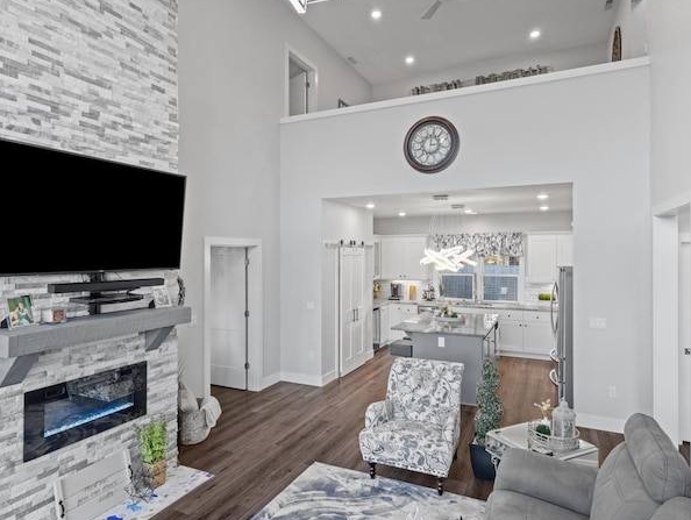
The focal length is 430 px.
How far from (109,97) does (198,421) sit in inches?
119

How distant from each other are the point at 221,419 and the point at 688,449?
4.69m

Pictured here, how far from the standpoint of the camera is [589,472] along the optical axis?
247cm

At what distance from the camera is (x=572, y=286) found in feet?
16.0

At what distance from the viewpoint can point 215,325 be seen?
612 cm

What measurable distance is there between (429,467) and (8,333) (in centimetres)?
294

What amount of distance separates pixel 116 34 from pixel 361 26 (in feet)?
15.6

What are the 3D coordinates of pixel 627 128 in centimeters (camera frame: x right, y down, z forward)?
(293, -137, 440)

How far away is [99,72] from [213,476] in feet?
10.9

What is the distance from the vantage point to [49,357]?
294cm

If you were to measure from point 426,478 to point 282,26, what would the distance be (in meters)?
6.30

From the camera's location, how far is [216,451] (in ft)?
13.5

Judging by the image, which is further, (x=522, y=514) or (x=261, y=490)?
(x=261, y=490)

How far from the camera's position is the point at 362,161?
581 cm

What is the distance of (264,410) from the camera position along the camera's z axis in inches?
204

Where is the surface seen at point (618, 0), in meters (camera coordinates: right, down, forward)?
(4.04, -3.84, 6.25)

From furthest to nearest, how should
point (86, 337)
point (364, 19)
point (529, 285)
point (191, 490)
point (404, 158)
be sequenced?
point (529, 285) > point (364, 19) > point (404, 158) > point (191, 490) > point (86, 337)

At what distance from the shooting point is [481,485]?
3468mm

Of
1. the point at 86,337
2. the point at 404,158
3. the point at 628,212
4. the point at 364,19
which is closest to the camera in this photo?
the point at 86,337

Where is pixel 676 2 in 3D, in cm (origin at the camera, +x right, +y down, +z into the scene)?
(256, -199, 326)

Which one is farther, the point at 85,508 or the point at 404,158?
the point at 404,158

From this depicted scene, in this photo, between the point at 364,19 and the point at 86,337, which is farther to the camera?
the point at 364,19

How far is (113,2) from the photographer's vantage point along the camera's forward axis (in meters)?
3.35
